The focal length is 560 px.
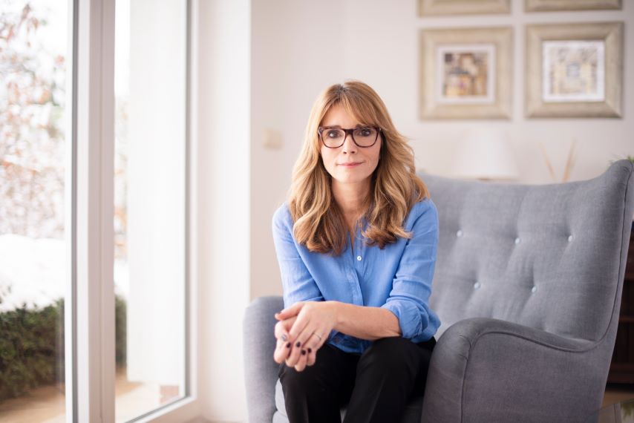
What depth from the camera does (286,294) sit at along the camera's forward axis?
1434 millimetres

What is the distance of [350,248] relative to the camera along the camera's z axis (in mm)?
1432

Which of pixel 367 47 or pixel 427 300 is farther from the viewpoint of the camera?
pixel 367 47

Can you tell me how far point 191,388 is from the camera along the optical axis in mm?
2398

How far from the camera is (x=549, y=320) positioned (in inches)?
59.4

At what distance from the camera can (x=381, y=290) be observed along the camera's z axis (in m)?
1.38

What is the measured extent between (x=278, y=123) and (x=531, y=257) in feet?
4.95

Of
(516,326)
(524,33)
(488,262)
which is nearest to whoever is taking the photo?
(516,326)

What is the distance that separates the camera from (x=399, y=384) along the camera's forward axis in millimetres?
1150

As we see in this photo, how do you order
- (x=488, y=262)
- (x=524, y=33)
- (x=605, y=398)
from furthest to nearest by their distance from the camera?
(x=524, y=33) → (x=605, y=398) → (x=488, y=262)

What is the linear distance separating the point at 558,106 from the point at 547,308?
1836 millimetres

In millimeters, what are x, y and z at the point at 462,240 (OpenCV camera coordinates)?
(488, 96, 1890)

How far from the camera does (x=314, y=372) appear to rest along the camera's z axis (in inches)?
48.0

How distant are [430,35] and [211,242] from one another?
171cm

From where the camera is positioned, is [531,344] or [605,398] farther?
[605,398]

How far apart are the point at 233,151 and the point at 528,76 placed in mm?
1709

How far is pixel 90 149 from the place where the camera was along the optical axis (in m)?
1.70

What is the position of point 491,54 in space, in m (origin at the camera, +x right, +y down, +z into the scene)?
(0.96, -0.86, 3.09)

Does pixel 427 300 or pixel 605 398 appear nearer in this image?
pixel 427 300

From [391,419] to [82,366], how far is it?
1037mm

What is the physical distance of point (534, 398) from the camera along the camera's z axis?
49.8 inches

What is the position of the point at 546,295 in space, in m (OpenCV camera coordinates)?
(0.64, 0.23, 1.57)

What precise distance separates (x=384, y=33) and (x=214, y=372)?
2026mm
